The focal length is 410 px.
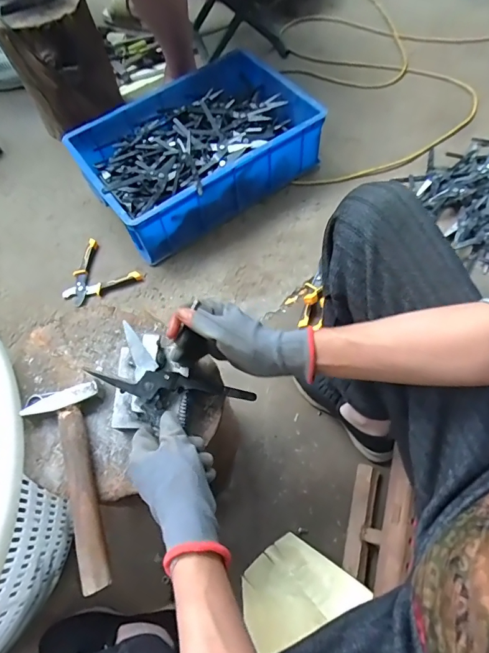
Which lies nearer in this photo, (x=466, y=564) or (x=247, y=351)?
(x=466, y=564)

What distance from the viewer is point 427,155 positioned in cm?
100.2

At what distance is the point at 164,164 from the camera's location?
911 millimetres

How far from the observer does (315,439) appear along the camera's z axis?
74.9 cm

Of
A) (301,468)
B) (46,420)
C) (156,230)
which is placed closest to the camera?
(46,420)

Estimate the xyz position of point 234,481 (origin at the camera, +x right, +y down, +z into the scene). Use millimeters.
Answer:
(-18, 278, 734)

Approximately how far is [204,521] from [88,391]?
22.5cm

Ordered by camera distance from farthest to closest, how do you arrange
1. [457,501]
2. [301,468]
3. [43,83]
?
[43,83]
[301,468]
[457,501]

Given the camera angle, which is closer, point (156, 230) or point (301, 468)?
point (301, 468)

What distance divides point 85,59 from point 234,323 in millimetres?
922

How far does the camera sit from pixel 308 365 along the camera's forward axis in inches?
15.86

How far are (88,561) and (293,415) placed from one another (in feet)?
1.456

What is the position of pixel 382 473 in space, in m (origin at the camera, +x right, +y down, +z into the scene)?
(0.241, 0.255, 0.714)

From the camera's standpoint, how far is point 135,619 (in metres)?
0.586

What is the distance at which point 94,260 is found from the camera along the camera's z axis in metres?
0.967

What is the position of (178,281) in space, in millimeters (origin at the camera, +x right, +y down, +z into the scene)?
(-147, -99, 911)

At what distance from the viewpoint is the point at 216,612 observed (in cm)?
28.2

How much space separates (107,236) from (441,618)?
939 millimetres

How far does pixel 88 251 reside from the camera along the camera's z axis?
0.958 metres

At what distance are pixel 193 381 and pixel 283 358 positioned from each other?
11.5 centimetres

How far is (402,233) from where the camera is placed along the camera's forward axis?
1.297 feet

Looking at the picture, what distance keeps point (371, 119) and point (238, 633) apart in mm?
1229

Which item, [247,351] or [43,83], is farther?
[43,83]
